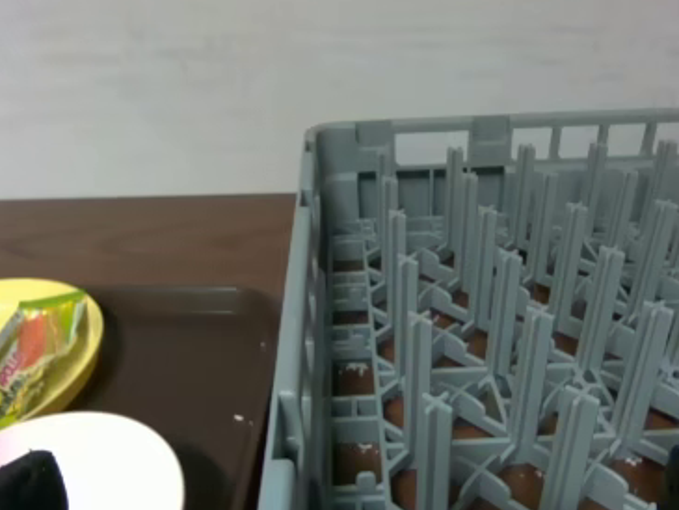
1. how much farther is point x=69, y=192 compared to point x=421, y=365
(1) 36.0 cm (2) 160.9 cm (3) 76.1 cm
1
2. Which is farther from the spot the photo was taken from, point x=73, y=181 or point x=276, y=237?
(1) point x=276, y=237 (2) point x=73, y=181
2
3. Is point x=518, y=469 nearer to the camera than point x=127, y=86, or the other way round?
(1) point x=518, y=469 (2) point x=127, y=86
1
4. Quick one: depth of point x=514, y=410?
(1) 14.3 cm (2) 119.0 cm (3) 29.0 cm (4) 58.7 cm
3
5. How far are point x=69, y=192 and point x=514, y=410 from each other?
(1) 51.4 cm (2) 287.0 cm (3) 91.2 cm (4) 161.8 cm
1
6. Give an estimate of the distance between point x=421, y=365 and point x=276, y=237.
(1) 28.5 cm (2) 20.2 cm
1
